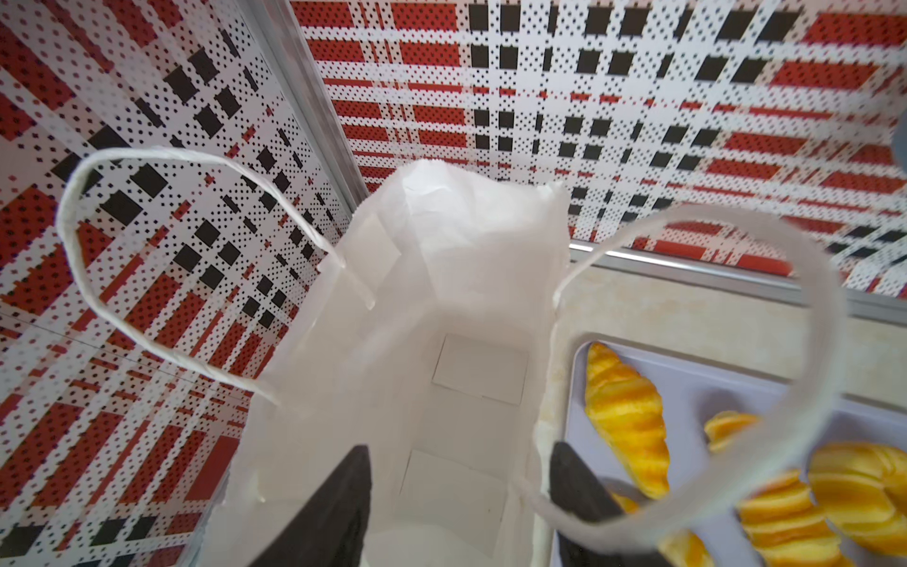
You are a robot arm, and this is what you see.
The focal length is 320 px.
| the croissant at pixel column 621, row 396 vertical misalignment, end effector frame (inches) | 6 down |
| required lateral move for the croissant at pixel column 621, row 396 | right |
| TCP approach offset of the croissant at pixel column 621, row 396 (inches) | 7 |
